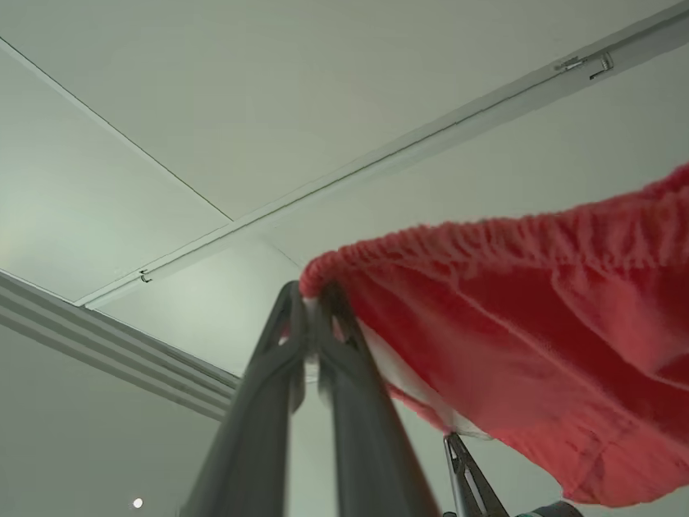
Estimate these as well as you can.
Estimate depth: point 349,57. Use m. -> 0.631 m.
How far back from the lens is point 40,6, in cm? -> 53.8 cm.
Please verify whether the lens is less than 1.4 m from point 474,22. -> Yes.
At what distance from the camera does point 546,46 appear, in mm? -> 644 mm.
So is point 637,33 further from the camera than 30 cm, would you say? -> Yes.
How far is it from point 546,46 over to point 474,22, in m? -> 0.126 m.
